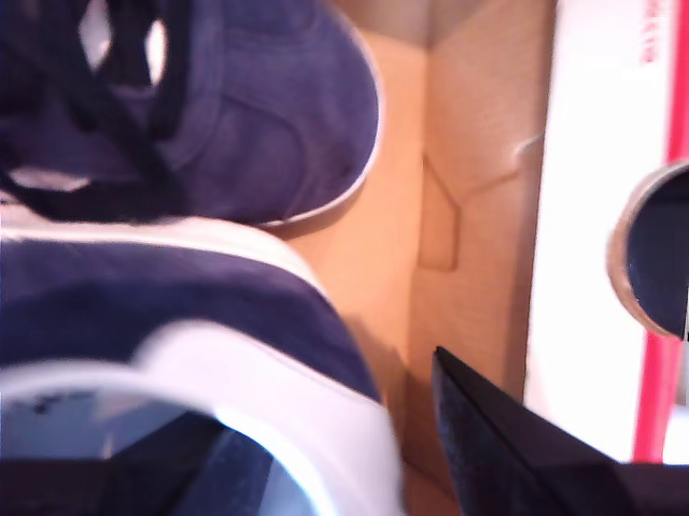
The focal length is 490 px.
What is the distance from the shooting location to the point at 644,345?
122 mm

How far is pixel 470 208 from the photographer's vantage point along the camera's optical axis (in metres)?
0.182

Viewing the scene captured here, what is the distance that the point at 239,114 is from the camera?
12.3cm

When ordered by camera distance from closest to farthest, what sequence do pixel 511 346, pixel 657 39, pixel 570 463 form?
1. pixel 570 463
2. pixel 657 39
3. pixel 511 346

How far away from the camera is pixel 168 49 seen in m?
0.110

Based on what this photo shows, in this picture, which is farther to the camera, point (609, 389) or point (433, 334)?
point (433, 334)

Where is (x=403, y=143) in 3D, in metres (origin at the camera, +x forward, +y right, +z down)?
(0.208, 0.022, -0.049)

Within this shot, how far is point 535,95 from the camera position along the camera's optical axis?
0.153 meters

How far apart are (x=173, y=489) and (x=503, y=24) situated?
0.167 m

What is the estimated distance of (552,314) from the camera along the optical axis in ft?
0.472

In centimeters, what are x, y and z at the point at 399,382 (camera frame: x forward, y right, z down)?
(21.4, 2.1, 5.4)

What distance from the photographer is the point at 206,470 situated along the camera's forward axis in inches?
3.10

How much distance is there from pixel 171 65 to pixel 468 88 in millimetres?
114

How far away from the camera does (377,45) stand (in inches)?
7.96

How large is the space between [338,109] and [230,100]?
0.114ft

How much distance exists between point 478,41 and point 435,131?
0.039 meters

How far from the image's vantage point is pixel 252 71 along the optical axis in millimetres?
123

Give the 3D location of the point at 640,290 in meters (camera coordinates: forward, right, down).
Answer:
(0.127, 0.074, 0.008)

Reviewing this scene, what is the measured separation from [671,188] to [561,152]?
3.0 centimetres

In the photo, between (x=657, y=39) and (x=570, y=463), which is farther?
(x=657, y=39)

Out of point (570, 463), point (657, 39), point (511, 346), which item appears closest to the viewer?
point (570, 463)

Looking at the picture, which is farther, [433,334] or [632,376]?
[433,334]
